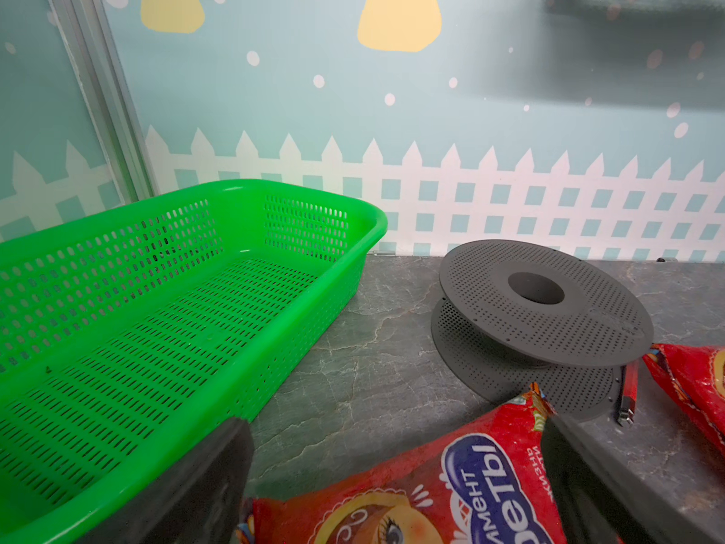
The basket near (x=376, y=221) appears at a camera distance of 13.8 inches.
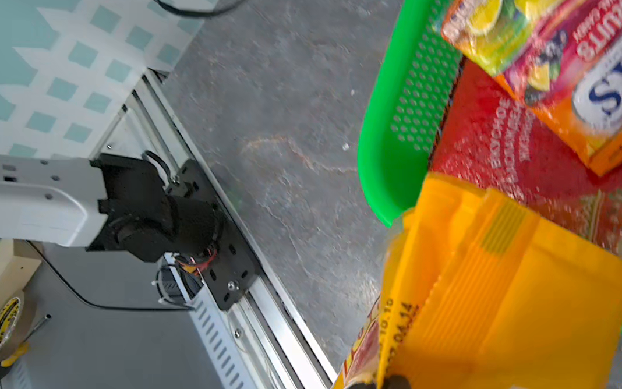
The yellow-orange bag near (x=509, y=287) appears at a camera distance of 3.6 inches.
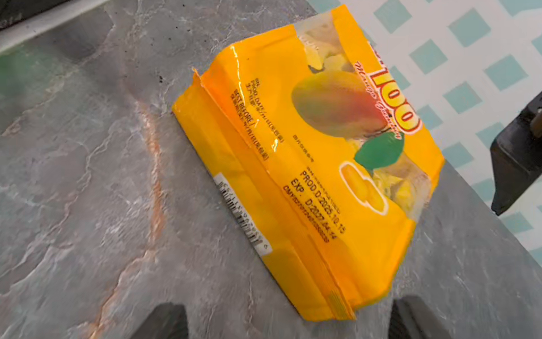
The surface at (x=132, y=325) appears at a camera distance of 6.8 inches.
